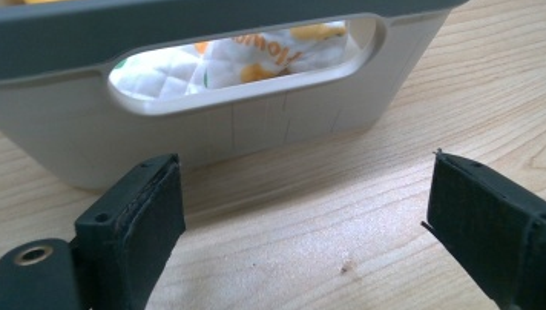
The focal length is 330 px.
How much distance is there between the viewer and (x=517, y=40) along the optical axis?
0.227m

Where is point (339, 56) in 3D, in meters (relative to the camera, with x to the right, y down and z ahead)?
(0.027, -0.040, 0.134)

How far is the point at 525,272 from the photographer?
6.7 cm

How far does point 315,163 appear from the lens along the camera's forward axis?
0.161 meters

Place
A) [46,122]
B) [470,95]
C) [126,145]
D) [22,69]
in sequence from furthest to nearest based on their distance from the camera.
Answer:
[470,95] > [126,145] > [46,122] > [22,69]

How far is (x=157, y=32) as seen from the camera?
0.080 metres

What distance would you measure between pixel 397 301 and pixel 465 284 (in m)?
0.030

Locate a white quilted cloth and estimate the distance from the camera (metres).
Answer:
(178, 69), 0.145 metres

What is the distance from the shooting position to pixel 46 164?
0.410 ft

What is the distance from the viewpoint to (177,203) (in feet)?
0.298

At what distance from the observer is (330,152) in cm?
16.5

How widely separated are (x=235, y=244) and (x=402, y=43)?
100 mm

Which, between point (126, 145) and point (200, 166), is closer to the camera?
point (126, 145)

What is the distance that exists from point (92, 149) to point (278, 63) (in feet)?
0.248

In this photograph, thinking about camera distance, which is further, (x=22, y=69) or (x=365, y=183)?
(x=365, y=183)

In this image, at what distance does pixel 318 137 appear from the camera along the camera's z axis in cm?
16.8

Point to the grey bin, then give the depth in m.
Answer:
(200, 115), 0.116 m

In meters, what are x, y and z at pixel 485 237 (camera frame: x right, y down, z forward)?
(0.049, 0.019, 0.076)

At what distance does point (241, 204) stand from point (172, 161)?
60mm
